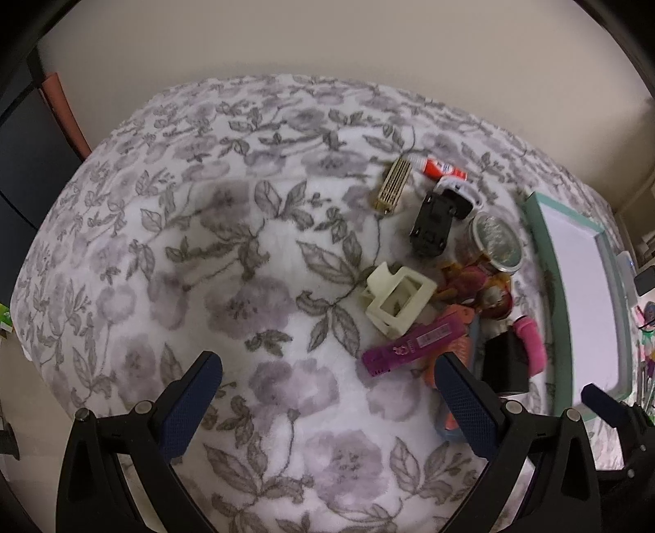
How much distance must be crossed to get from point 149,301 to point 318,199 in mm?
199

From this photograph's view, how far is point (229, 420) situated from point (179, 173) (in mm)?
296

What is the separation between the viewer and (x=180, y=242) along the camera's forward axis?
0.225m

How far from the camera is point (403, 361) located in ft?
0.564

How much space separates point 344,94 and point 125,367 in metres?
0.495

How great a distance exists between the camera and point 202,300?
0.664 ft

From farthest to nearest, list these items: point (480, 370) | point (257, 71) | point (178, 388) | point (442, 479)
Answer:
point (257, 71) → point (480, 370) → point (442, 479) → point (178, 388)

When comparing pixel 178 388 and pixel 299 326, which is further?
pixel 299 326

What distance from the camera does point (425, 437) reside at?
16.1cm

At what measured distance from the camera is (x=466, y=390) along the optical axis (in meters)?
0.078

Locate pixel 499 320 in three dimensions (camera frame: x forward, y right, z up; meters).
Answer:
(0.200, 0.167, -0.037)

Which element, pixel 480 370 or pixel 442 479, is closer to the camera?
pixel 442 479

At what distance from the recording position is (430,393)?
176 mm

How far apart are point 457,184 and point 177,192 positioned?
0.333 meters

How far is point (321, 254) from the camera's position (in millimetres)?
222

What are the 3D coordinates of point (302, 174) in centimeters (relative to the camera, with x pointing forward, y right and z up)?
(26.2, -2.7, 12.0)

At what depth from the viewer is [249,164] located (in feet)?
0.885

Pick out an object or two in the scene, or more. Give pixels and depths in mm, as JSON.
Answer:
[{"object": "cream plastic hair clip", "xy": [395, 301], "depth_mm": 188}]
